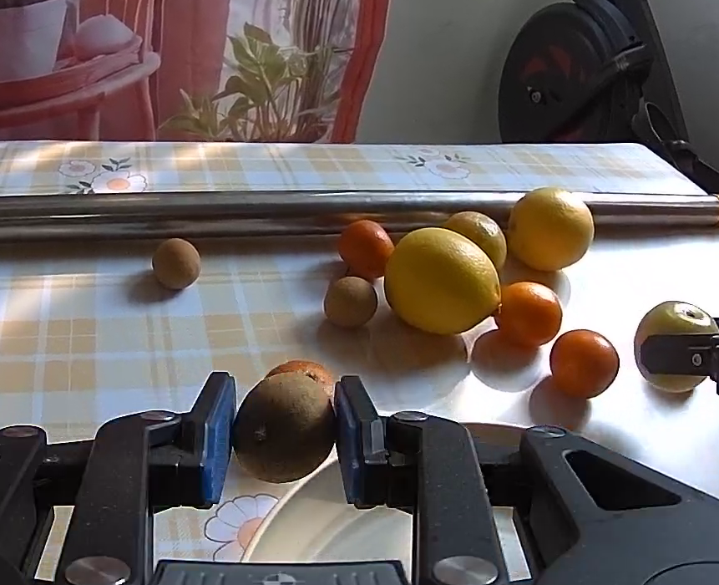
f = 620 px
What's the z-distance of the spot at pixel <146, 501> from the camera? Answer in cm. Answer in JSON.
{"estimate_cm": 7.7}
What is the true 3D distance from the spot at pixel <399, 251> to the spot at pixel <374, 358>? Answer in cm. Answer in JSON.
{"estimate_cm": 5.7}
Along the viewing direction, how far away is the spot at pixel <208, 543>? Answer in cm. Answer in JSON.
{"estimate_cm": 22.1}
